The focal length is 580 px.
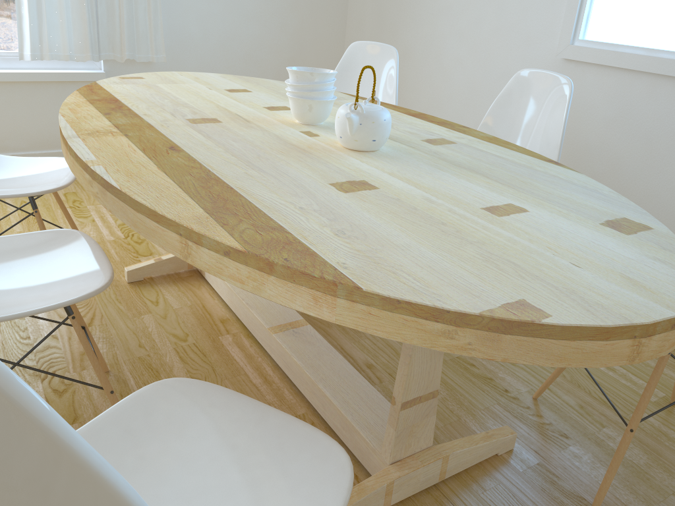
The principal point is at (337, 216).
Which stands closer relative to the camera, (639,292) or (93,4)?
(639,292)

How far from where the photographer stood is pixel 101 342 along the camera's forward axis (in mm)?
1857

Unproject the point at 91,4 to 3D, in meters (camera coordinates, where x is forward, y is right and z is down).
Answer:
(3.21, -1.35, -1.16)

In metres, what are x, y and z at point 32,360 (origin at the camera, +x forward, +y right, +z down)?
(1.75, -0.91, 0.43)

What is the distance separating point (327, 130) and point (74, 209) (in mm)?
1733

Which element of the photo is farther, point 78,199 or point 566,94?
point 78,199

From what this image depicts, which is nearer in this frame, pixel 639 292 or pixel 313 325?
pixel 639 292

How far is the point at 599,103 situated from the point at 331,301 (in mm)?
2283

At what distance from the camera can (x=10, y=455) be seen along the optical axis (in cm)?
39

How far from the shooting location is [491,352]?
0.78 meters

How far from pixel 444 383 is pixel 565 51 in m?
1.74

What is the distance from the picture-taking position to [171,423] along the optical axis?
90 cm

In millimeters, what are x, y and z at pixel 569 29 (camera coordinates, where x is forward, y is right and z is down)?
(2689, 1068, -859)

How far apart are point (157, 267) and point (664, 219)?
211cm

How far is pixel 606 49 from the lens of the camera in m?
2.55

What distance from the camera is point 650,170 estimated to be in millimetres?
2501

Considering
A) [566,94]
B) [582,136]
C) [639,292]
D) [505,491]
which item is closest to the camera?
[639,292]

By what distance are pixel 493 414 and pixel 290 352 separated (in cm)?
62

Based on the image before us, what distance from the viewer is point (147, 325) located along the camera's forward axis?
1.97 metres

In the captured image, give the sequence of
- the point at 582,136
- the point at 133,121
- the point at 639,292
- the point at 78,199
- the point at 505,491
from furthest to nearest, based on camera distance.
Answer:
1. the point at 78,199
2. the point at 582,136
3. the point at 133,121
4. the point at 505,491
5. the point at 639,292

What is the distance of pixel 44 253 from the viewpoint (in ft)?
4.62

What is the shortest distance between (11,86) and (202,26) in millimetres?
1161

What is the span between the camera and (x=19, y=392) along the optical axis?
13.6 inches
